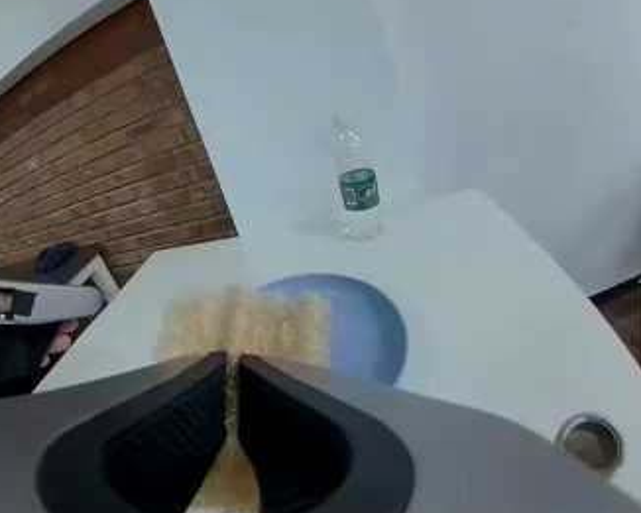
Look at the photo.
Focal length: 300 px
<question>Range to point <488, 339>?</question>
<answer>~330 millimetres</answer>
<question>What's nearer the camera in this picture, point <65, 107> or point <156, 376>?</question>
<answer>point <156, 376></answer>
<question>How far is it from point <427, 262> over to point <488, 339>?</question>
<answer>~159 millimetres</answer>
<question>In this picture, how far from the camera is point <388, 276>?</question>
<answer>~459 millimetres</answer>
